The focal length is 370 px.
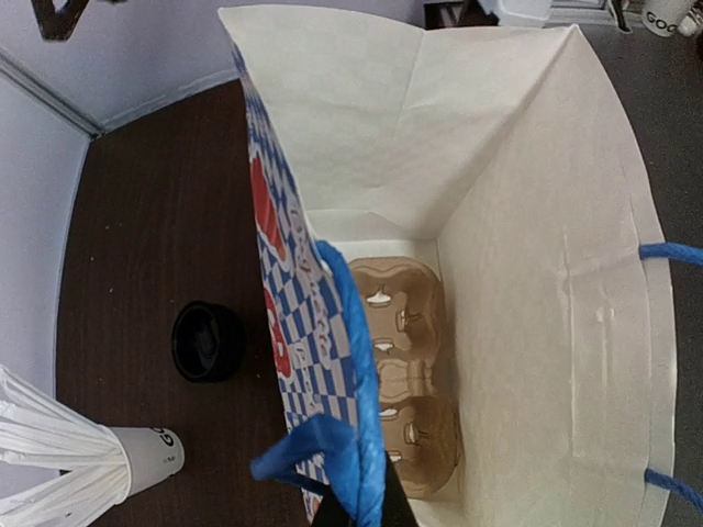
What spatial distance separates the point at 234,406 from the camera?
39.0 cm

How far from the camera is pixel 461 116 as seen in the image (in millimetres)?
184

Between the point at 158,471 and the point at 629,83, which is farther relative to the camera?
the point at 629,83

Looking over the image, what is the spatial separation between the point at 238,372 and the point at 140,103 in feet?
1.850

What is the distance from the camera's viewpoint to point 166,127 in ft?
1.739

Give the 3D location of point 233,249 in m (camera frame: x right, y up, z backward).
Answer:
(-0.157, 0.030, -0.438)

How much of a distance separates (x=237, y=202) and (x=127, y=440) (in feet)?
1.038

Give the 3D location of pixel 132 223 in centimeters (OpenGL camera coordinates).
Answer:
(-35.3, 7.9, -49.4)

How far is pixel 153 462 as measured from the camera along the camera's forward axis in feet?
1.072

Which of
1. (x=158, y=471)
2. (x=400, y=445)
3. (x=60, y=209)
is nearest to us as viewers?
(x=400, y=445)

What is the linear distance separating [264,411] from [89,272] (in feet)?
1.283

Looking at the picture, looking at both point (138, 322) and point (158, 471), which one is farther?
point (138, 322)

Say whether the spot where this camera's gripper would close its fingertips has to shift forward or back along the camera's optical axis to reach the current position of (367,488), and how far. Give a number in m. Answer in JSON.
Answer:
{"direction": "back", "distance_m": 0.025}

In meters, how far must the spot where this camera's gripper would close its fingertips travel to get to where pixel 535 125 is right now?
0.180

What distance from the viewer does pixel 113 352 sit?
448 millimetres

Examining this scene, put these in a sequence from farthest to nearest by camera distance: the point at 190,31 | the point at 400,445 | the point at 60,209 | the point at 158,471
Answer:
the point at 60,209
the point at 190,31
the point at 158,471
the point at 400,445

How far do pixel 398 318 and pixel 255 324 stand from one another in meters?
0.178

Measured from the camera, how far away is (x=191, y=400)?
403 mm

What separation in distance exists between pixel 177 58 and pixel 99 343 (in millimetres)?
486

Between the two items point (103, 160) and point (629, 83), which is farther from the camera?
point (103, 160)

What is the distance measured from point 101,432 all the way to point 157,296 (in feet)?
0.673

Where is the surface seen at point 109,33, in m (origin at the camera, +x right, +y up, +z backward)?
(-0.411, 0.394, -0.418)

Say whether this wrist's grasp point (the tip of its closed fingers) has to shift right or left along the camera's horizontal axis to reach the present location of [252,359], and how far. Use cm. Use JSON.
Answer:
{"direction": "left", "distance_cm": 12.4}

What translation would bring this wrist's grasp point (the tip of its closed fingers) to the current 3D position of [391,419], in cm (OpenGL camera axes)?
(2.6, -7.5, -21.5)

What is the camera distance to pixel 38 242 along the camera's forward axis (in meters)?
0.497

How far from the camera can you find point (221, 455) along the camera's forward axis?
379mm

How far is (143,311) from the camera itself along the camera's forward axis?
1.477ft
